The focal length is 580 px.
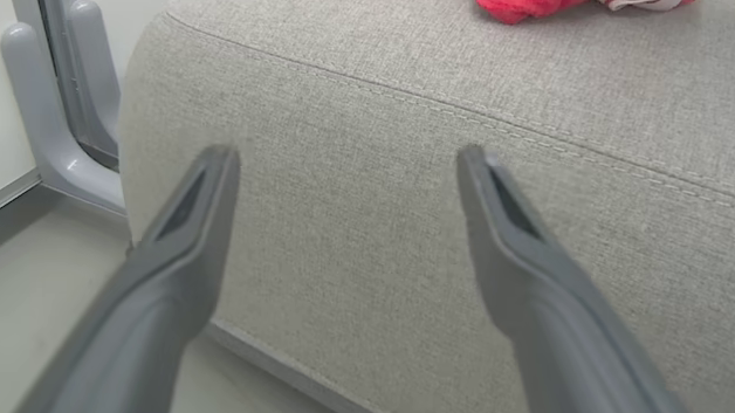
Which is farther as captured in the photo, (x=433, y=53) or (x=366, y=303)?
(x=366, y=303)

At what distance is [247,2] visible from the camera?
13.75 inches

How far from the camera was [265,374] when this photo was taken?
0.56 metres

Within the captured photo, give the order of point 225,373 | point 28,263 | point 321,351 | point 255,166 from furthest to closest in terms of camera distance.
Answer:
1. point 28,263
2. point 225,373
3. point 321,351
4. point 255,166

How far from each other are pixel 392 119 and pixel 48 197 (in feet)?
1.97

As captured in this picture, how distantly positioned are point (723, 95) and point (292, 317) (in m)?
0.28

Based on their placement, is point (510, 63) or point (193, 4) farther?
point (193, 4)

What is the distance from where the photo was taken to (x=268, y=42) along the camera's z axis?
1.074 feet

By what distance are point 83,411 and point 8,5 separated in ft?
1.99

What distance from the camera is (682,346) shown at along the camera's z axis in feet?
0.84

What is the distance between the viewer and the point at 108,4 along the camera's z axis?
0.64 m

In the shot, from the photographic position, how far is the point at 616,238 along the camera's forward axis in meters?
0.25

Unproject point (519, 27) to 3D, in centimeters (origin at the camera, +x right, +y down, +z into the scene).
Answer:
(8.3, -9.7, 30.1)

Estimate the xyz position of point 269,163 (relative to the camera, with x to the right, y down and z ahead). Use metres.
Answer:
(-0.056, -0.025, 0.328)

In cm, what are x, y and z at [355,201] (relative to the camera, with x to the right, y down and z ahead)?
(-0.6, -0.3, 30.9)

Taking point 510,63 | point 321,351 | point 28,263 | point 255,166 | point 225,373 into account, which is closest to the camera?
point 510,63

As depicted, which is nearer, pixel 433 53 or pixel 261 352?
pixel 433 53

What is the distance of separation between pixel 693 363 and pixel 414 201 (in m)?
0.14

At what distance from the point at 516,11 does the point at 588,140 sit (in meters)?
0.09

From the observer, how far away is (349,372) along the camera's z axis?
1.273 ft

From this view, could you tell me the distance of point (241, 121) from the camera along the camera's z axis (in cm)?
33.0

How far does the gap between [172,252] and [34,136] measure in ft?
2.09

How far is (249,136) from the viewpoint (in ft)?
1.08
